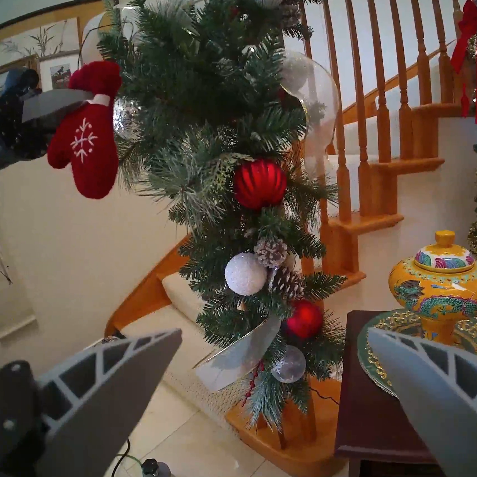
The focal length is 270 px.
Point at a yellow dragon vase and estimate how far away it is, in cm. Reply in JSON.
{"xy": [447, 288], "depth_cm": 32.1}
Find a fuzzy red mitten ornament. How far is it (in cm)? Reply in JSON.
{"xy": [82, 141], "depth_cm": 21.5}
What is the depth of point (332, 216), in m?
1.034
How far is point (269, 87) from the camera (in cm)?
34.5
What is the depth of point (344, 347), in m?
0.480
